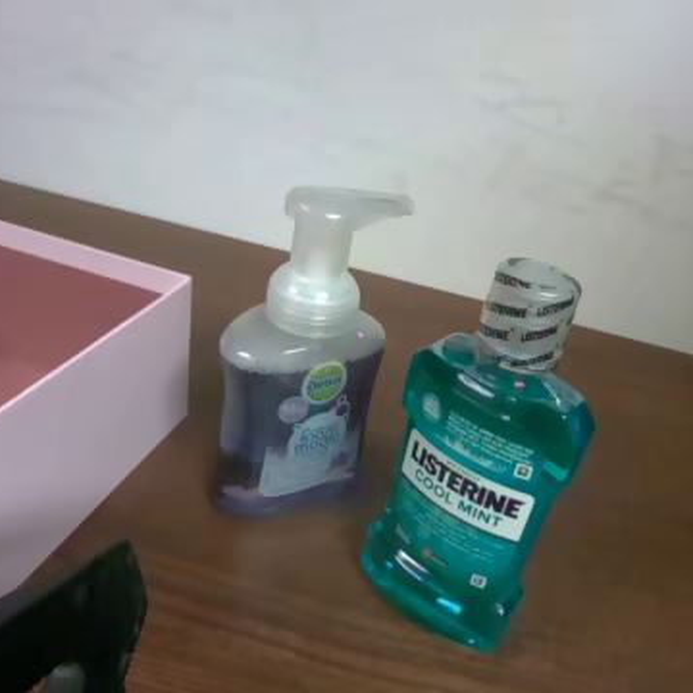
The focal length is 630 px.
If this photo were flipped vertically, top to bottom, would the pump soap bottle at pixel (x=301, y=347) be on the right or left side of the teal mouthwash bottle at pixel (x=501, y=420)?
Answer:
Left
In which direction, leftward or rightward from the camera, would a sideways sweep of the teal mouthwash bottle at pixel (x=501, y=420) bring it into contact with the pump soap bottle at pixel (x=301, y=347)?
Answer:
Leftward
